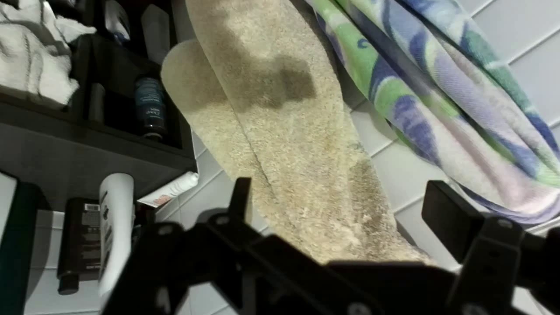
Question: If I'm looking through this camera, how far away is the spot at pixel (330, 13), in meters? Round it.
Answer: 0.34

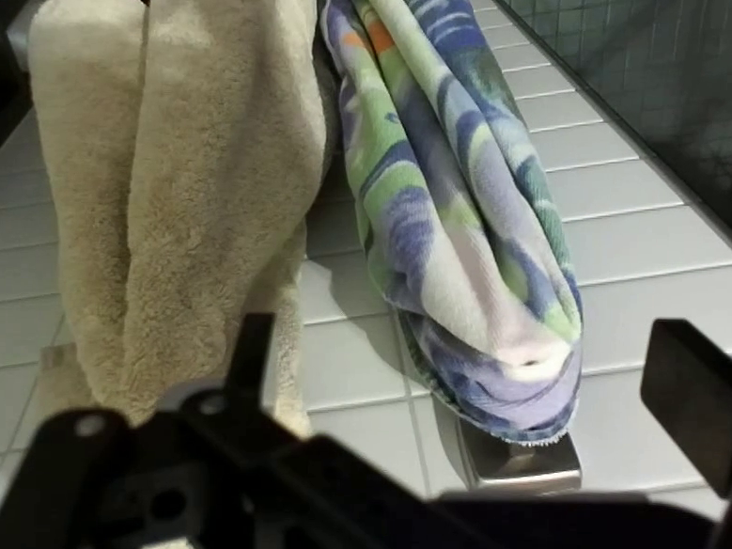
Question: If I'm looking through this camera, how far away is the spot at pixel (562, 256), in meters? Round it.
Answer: 0.33

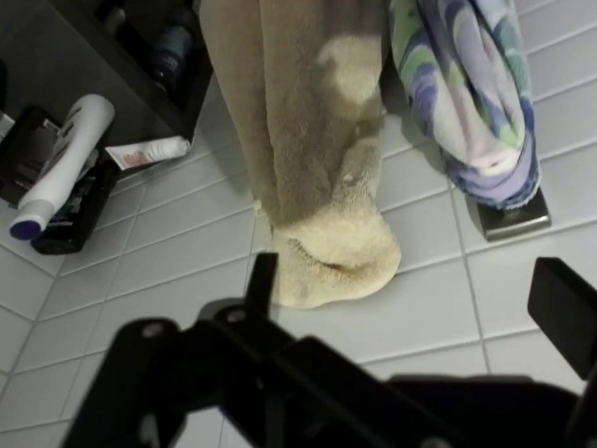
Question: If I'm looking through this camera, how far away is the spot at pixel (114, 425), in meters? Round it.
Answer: 0.08

